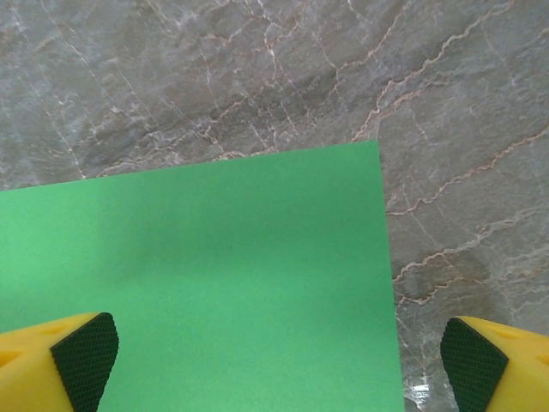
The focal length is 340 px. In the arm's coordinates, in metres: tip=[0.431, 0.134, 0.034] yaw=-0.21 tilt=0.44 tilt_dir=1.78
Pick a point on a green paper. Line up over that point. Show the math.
Green paper: at (238, 272)
Where the gripper would land: (288, 308)
Offset right in the picture: about -0.017 m
Offset up in the picture: about 0.011 m
Picture right, in the arm's axes = (cos(yaw), sin(yaw)) = (cos(-0.21), sin(-0.21)) = (0.978, -0.208)
Picture up, in the arm's axes = (-sin(yaw), cos(yaw)) = (0.208, 0.978)
Move = offset right * picture right + offset up * picture up = -0.017 * (0.978, -0.208) + 0.011 * (0.208, 0.978) = (-0.014, 0.014) m
Target = tip + move = (0.431, 0.134) + (-0.014, 0.014) = (0.417, 0.148) m
Length of the move = sqrt((-0.014)^2 + 0.014^2) = 0.01980 m
Lined up before moving (within 0.02 m)? 0.01980 < 0.02, so yes
